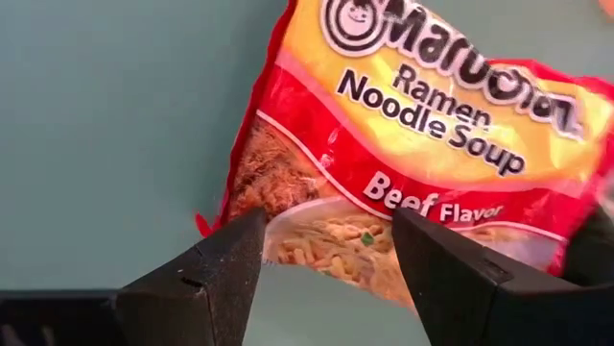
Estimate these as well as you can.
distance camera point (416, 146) 0.105m
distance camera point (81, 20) 0.105m
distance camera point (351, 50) 0.099m
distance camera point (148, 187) 0.122m
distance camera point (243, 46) 0.120m
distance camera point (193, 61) 0.117m
